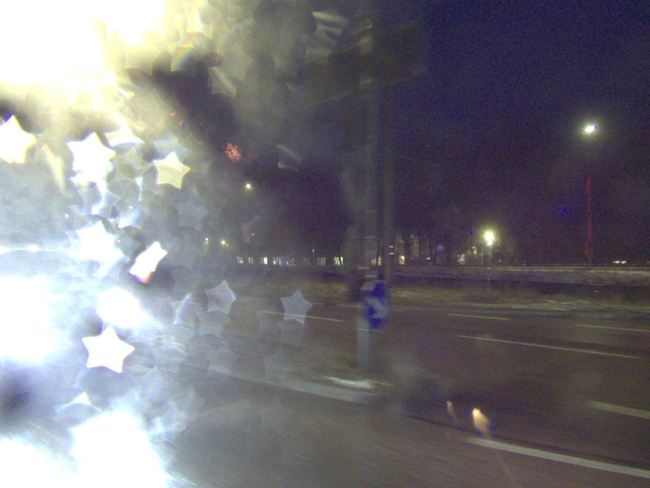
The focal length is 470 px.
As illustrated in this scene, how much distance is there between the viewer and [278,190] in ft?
218

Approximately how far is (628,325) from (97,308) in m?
10.7

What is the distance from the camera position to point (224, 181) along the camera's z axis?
261 ft

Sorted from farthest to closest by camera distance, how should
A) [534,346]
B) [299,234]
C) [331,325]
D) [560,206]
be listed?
[299,234], [560,206], [331,325], [534,346]

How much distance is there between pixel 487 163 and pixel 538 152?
16.0 ft

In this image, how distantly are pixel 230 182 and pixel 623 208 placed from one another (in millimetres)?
56245

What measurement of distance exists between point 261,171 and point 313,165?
288 inches

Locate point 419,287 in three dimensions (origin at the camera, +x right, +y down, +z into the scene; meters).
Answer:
(3.60, 1.63, 17.91)

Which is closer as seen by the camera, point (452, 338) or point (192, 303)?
point (452, 338)

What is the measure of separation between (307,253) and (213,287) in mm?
40565

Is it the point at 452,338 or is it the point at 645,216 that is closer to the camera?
the point at 452,338

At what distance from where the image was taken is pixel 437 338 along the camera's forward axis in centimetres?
912

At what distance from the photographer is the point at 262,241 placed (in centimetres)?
6701

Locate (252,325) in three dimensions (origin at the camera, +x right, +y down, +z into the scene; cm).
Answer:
(-165, 180, 1054)

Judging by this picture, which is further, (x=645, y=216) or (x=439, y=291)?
(x=645, y=216)

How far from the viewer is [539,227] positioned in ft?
160

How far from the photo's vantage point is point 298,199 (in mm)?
65623

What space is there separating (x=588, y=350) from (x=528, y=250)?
1767 inches

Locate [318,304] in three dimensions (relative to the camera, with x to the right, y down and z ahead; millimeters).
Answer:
(-226, 2013, 15996)

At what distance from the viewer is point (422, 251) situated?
53330mm

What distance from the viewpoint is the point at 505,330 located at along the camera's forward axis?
1012cm

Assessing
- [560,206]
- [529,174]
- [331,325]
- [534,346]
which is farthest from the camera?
[529,174]

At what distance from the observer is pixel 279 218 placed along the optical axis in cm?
6724
